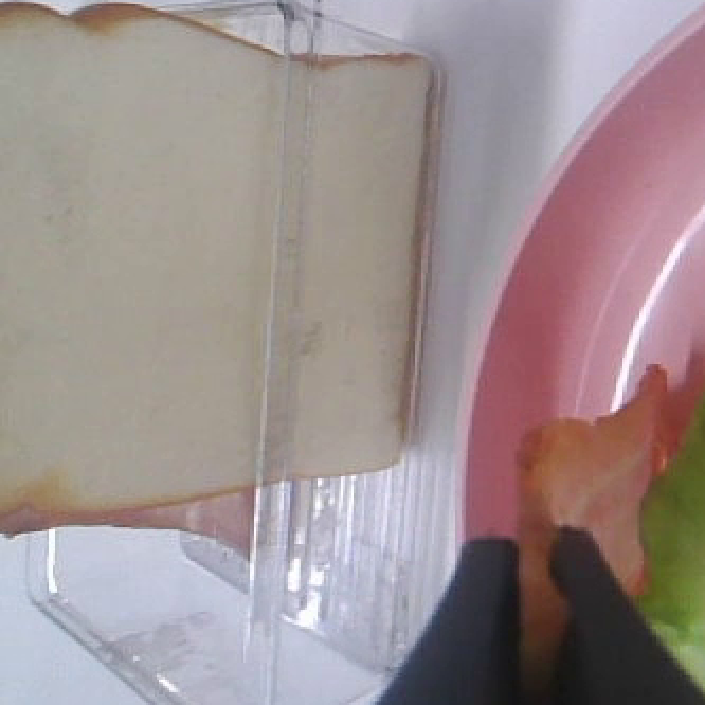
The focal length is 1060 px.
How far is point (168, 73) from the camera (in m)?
0.208
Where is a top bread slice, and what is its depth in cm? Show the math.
Location: (64, 183)
Endpoints: (108, 522), (143, 9)
Apparent size = √((143 - 108)² + (522 - 9)²) = 514 px
Real size ≈ 10.0 cm
Depth = focal length × real size / apparent size = 1060 × 10.0 / 514 = 20.6 cm
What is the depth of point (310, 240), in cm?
24.1
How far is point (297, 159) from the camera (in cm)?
23.5
